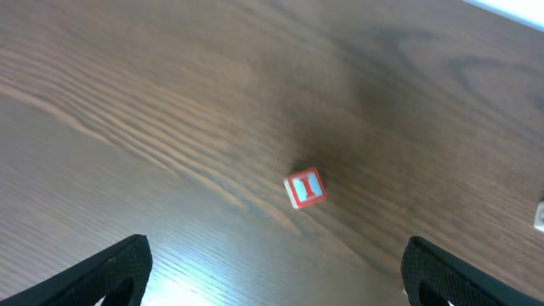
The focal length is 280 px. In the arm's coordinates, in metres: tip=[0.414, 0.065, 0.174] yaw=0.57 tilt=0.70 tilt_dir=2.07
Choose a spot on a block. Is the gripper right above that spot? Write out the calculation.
Block: pixel (307, 194)
Going straight down, the gripper lands at: (262, 231)
Gap right in the image ≈ 0.040 m
Gap up in the image ≈ 0.034 m
Image right, in the arm's axes = (cos(yaw), sin(yaw)) = (cos(0.57), sin(0.57)) = (0.842, 0.540)
Image up, in the arm's axes = (-sin(yaw), cos(yaw)) = (-0.540, 0.842)
Move = gap right * image right + gap up * image up = 0.040 * (0.842, 0.540) + 0.034 * (-0.540, 0.842) = (0.015, 0.050) m
New position = tip + move = (0.414, 0.065) + (0.015, 0.050) = (0.429, 0.115) m
Distance to move = sqrt(0.015^2 + 0.050^2) = 0.052 m
Lined up (within 0.02 m)? 0.052 >= 0.02, so no
